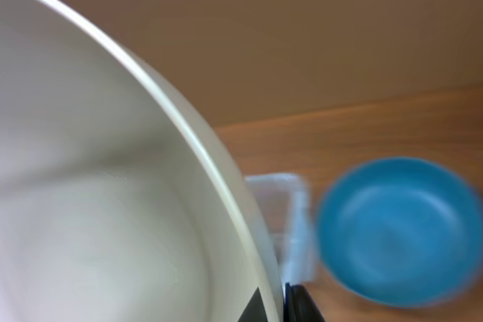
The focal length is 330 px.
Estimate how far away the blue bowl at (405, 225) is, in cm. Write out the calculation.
Real size ~ 20.2 cm
Opposite edges: (404, 157), (404, 307)
Size in the image = 307 - 157 = 150 px
Depth = focal length * real size / size in the image = 330 * 20.2 / 150 = 44.4 cm
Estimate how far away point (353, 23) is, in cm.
48.1
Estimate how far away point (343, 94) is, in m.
0.594
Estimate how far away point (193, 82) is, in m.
0.605
